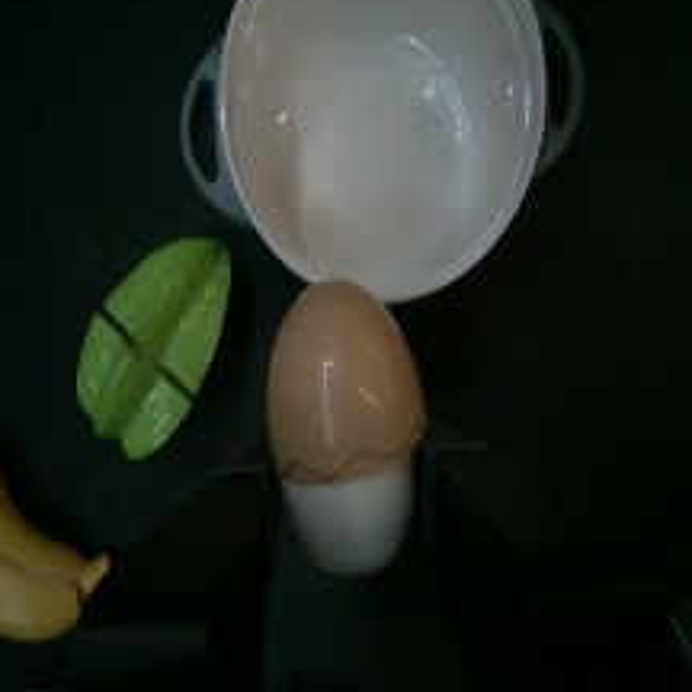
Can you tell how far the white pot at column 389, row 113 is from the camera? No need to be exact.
Roughly 23 cm
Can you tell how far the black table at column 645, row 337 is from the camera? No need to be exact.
Roughly 23 cm
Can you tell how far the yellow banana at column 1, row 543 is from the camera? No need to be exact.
Roughly 20 cm
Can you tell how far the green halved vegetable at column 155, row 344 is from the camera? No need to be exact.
Roughly 20 cm
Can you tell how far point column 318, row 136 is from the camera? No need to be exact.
Roughly 24 cm
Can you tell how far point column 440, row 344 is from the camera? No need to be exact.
Roughly 23 cm
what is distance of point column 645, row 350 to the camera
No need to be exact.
Roughly 23 cm
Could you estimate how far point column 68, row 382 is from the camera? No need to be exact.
Roughly 23 cm
